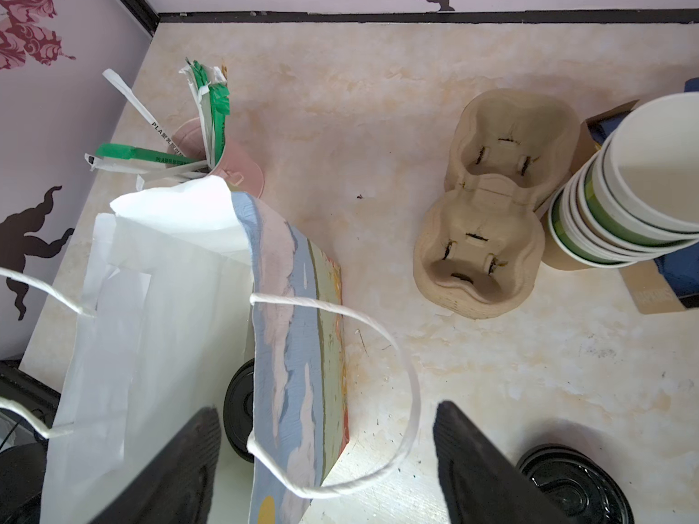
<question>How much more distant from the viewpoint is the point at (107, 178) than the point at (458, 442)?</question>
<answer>18.6 inches.</answer>
